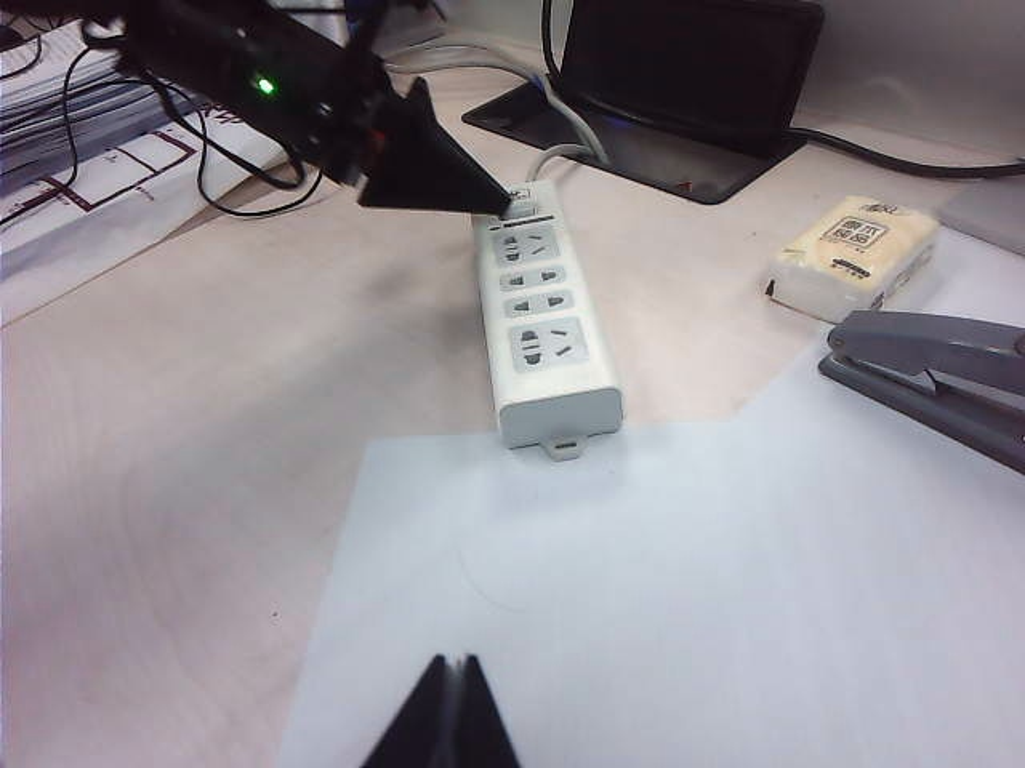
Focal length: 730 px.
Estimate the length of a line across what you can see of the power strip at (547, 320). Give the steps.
Real size ≈ 5.3 cm
Endpoints: (488, 340), (591, 307)
Apparent size = √((591 - 488)² + (340 - 307)²) = 108 px
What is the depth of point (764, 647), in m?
0.255
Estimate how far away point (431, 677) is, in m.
0.263
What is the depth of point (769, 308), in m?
0.390
